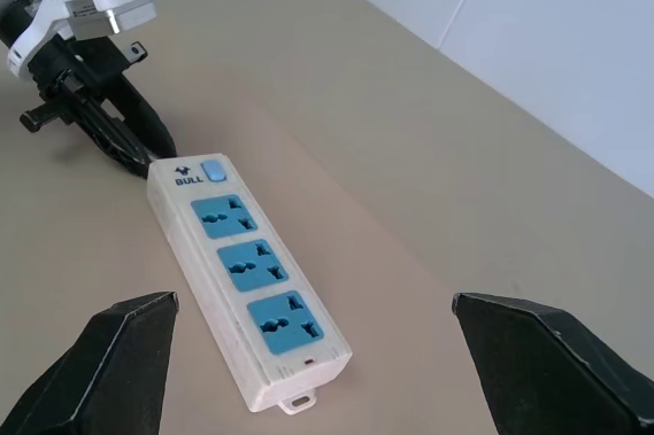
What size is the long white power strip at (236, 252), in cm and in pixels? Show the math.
Actual size ~ 18.1 cm
Opposite edges: (188, 157), (312, 404)
Size in the image = sqrt((312 - 188)**2 + (404 - 157)**2) = 276 px
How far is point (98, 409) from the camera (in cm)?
6.3
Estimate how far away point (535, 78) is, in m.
0.559
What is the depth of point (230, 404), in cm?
24.6
